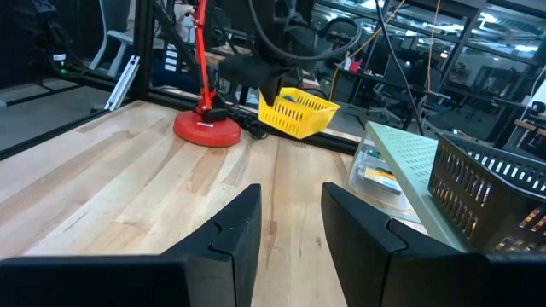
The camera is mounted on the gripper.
Sideways distance, fingertips to the basket seen at (486, 183)? Roughly is fine. right by 12 centimetres
Robot, how far forward along the tool axis is the basket seen at (486, 183) from your fingertips? Roughly is fine. 6 centimetres
